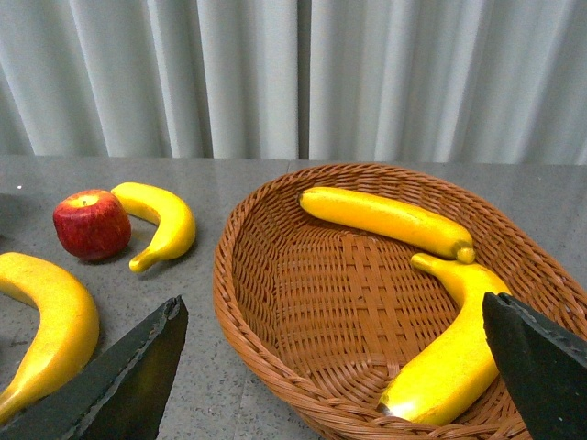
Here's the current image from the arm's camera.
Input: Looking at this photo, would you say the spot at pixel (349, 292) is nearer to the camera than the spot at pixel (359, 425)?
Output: no
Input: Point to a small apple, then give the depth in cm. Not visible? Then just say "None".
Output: (93, 225), 35.2 centimeters
